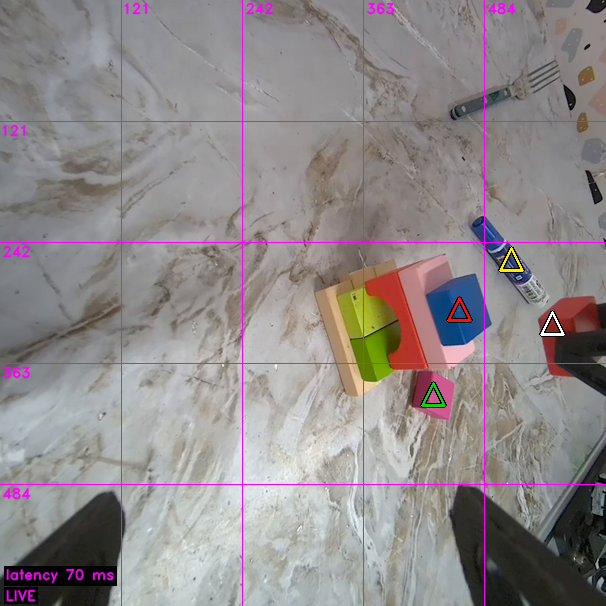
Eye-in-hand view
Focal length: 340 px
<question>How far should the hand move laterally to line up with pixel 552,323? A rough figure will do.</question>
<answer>13 centimeters right.</answer>
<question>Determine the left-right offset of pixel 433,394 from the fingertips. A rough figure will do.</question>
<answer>12 centimeters right.</answer>
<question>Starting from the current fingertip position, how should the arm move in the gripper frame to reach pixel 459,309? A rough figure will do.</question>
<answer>9 centimeters right, 1 centimeter up and 11 centimeters forward.</answer>
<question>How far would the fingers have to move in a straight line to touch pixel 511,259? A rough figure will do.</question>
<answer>37 centimeters.</answer>
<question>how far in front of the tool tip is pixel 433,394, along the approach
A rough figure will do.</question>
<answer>16 centimeters.</answer>
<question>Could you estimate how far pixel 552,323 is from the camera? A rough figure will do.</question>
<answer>17 centimeters.</answer>
